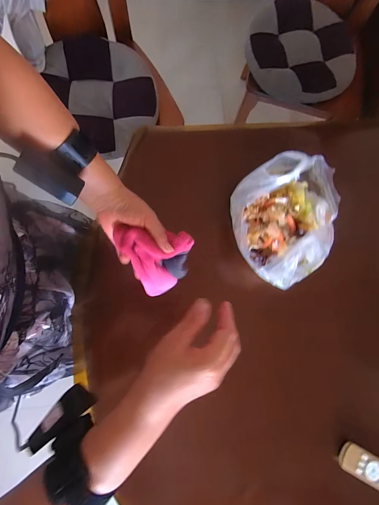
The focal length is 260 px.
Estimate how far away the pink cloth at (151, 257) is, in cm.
39.8
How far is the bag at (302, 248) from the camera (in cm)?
41.6
